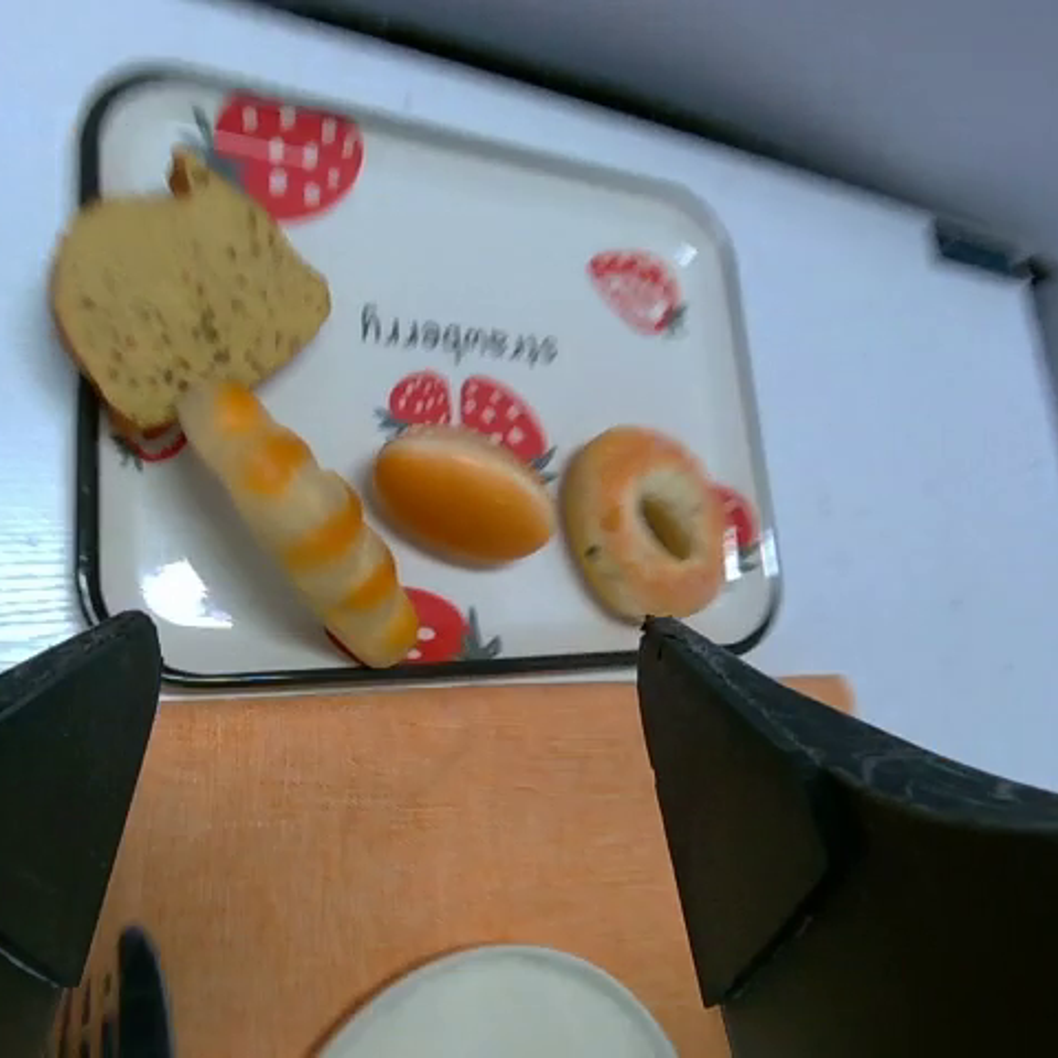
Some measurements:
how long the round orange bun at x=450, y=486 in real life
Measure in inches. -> 3.3 inches
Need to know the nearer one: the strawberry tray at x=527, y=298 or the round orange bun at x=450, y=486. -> the round orange bun
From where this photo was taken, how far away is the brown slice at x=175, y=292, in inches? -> 13.2 inches
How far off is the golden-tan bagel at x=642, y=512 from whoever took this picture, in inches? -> 16.6 inches
